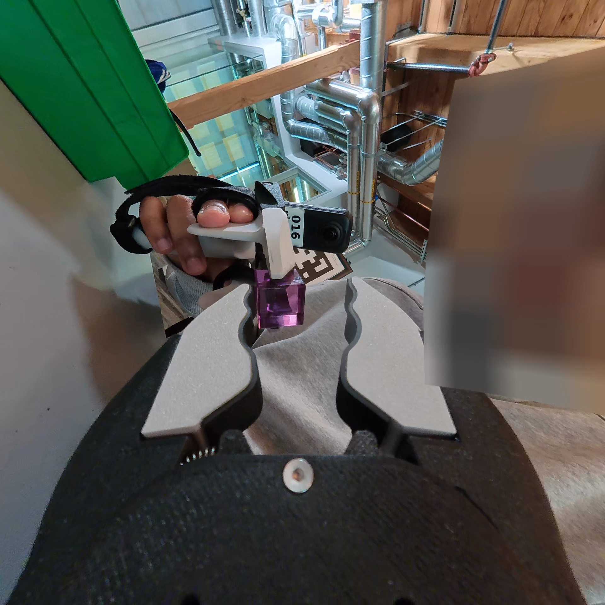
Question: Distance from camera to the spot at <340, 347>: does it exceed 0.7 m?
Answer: no

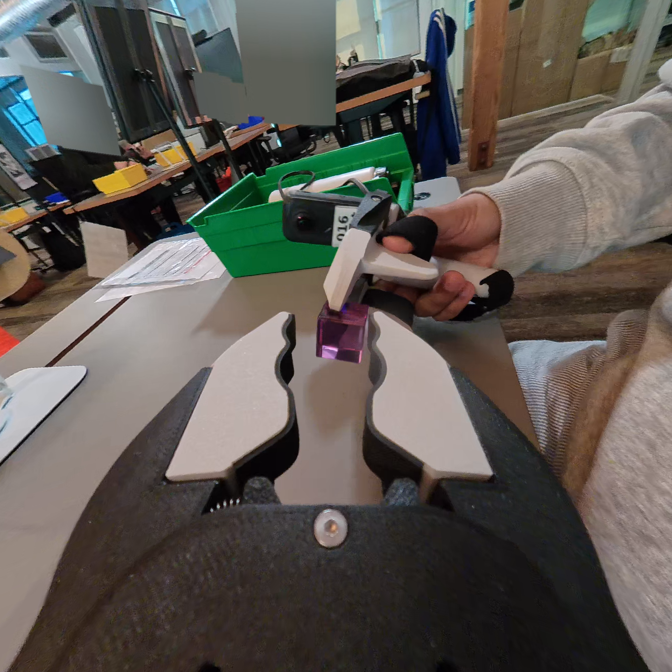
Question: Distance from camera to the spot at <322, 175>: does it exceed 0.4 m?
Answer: yes

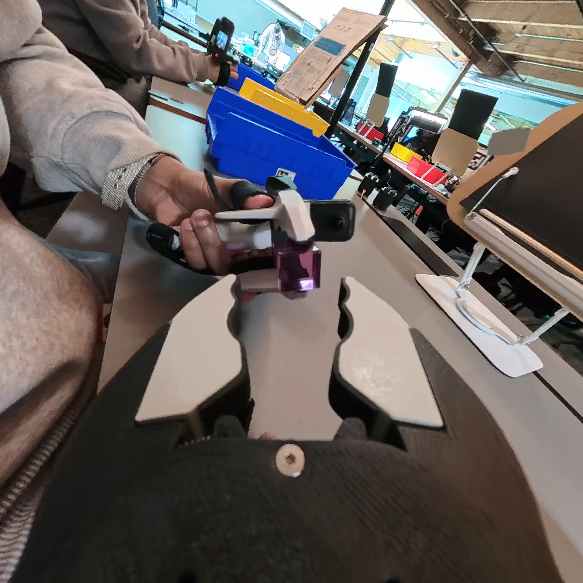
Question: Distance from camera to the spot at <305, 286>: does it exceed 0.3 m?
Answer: no

